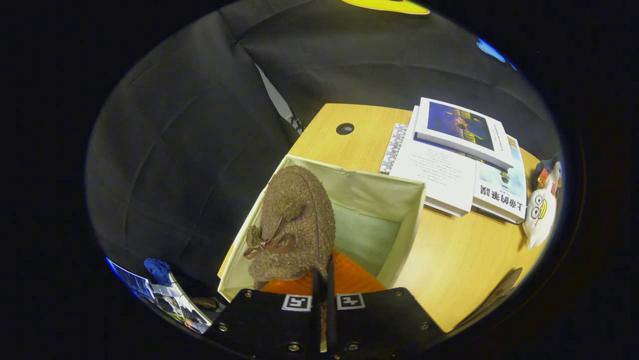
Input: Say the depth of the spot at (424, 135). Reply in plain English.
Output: The camera sees the spot at (424, 135) at a depth of 10.7 inches.
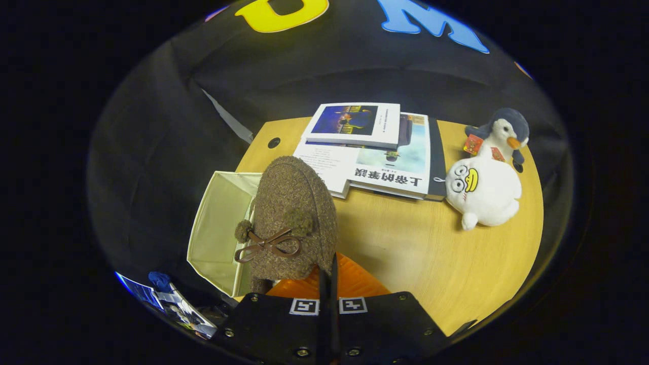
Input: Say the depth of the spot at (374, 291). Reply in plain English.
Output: The camera sees the spot at (374, 291) at a depth of 3.1 inches.
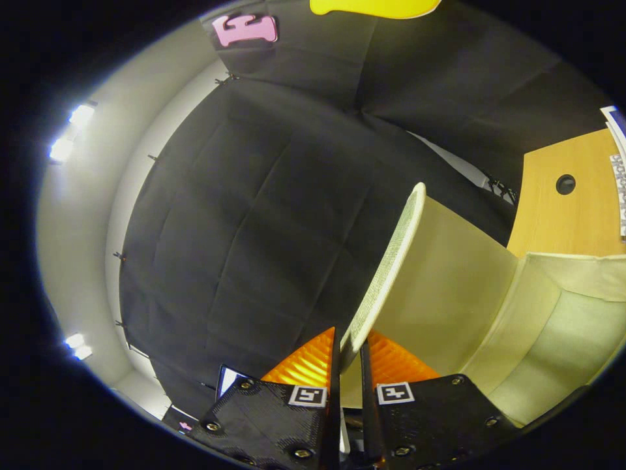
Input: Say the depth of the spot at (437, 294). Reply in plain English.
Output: The camera sees the spot at (437, 294) at a depth of 5.6 inches.
